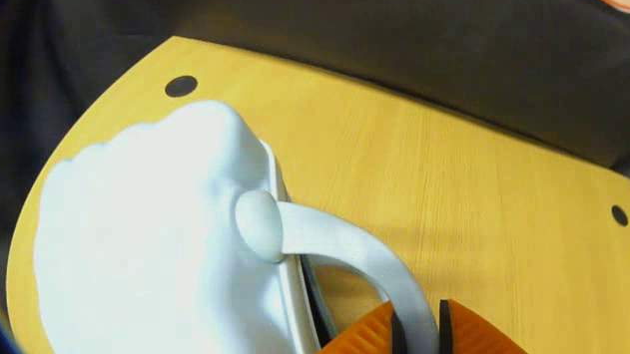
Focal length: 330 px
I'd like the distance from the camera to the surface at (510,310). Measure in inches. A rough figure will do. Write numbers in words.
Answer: eleven inches
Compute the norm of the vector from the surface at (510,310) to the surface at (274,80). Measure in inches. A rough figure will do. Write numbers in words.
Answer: twenty inches
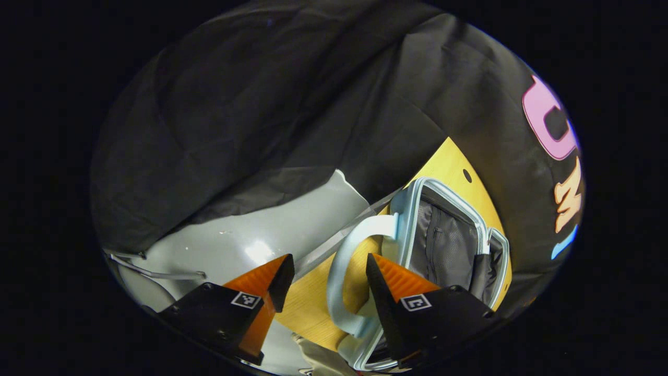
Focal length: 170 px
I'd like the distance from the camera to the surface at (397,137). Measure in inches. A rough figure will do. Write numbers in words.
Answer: twenty-six inches
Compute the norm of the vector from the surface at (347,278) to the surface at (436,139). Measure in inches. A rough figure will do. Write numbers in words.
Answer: twenty-six inches
